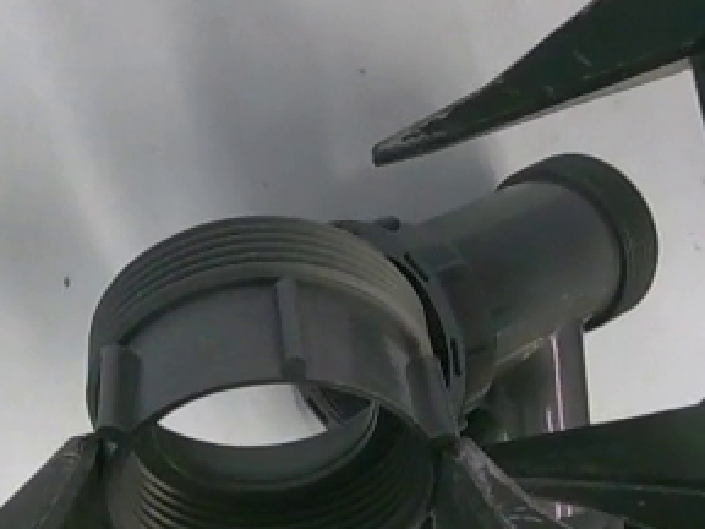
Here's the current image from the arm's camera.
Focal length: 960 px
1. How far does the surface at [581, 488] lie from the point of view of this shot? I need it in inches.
About 8.6in.
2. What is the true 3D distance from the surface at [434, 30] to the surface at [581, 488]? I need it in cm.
About 17.0cm.
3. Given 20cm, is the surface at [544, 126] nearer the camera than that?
No.
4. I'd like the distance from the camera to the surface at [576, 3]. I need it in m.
About 0.369m.
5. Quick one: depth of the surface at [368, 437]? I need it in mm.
About 161mm.
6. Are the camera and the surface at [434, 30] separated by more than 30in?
No.
